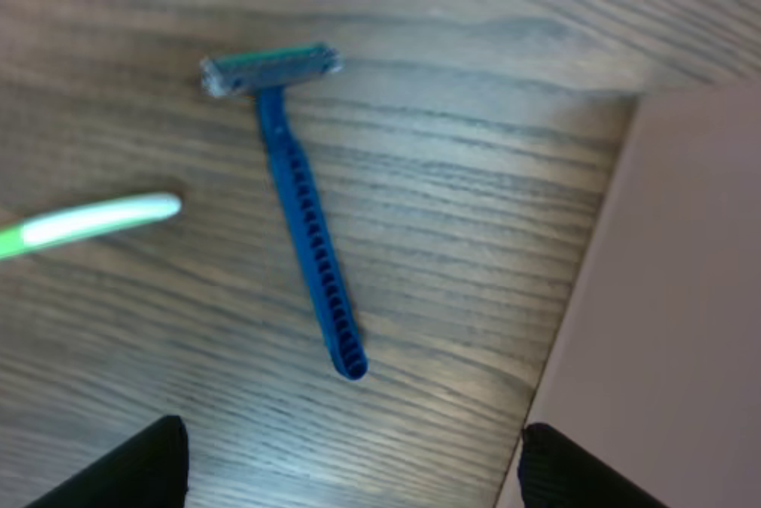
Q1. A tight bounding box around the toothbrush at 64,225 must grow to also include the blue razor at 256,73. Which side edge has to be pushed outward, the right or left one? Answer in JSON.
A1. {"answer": "right"}

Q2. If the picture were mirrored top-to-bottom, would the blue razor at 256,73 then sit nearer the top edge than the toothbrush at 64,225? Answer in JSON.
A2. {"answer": "no"}

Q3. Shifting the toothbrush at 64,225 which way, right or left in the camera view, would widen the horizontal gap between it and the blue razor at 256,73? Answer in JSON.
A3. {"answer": "left"}

